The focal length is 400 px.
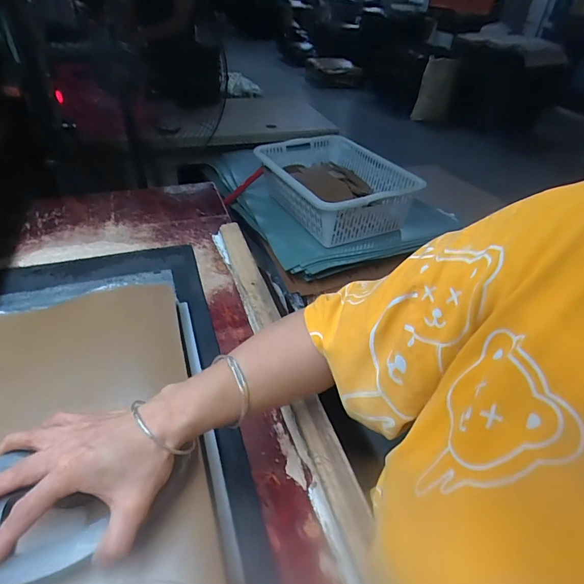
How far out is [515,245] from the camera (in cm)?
21.5

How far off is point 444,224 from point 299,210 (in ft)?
1.684

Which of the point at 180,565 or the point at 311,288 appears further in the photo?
the point at 311,288

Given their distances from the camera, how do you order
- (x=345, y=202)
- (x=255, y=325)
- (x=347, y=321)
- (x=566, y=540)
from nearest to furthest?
(x=566, y=540) < (x=347, y=321) < (x=255, y=325) < (x=345, y=202)

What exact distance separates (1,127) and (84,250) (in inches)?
15.27

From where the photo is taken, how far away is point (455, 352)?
9.38 inches

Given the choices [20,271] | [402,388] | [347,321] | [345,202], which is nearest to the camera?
[402,388]

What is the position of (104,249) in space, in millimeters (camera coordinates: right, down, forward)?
(-324, -72, 682)

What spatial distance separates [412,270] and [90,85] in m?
1.391

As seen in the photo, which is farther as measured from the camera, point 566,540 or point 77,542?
point 77,542

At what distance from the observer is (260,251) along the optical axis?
127.6cm

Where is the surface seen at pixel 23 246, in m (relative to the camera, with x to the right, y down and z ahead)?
(-0.460, -0.078, 0.678)

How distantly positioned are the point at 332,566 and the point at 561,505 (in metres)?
0.235

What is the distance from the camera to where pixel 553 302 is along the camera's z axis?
0.186 m

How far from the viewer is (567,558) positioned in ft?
0.519

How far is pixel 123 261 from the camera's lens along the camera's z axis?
2.122 feet

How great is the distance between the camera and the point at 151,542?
291 mm

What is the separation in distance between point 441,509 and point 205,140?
1.847m

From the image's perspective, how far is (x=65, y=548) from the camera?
10.70 inches

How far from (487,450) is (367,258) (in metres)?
0.967

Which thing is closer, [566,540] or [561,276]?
[566,540]

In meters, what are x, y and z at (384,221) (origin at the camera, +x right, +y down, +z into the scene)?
(0.277, -0.210, 1.183)

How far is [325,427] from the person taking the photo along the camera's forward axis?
41.3 cm
